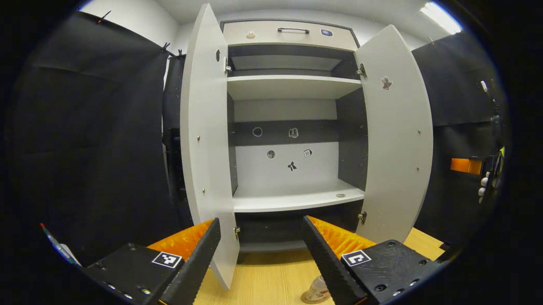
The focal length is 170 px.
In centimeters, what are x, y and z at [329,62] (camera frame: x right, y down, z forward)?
(26.0, -43.7, 59.1)

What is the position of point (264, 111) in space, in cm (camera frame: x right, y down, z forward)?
(-2.8, -20.2, 69.9)

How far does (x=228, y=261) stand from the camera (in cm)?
30.9

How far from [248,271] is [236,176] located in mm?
452

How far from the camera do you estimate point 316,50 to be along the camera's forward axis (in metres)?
0.484

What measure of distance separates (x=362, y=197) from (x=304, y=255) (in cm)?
37.9

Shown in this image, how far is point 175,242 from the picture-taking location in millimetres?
92

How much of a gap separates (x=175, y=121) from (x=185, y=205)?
0.673 meters

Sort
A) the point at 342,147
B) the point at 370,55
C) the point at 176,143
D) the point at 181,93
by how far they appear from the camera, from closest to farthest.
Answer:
the point at 181,93
the point at 370,55
the point at 342,147
the point at 176,143

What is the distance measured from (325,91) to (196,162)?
571 mm

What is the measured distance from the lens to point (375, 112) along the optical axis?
17.01 inches

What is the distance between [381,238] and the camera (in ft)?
1.185

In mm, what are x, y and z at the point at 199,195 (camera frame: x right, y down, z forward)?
(-107, 76, 226)

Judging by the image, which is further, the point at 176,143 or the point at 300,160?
the point at 176,143

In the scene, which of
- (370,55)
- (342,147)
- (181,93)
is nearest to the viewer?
(181,93)

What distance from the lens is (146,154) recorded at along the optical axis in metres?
0.771

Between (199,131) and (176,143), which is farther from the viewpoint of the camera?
(176,143)

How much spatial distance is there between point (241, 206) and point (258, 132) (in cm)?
37.1

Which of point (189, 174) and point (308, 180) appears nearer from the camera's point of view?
point (189, 174)

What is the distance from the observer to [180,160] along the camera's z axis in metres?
0.974

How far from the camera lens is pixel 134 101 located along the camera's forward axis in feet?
2.091

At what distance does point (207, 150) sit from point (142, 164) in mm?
780

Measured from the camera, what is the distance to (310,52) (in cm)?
50.1
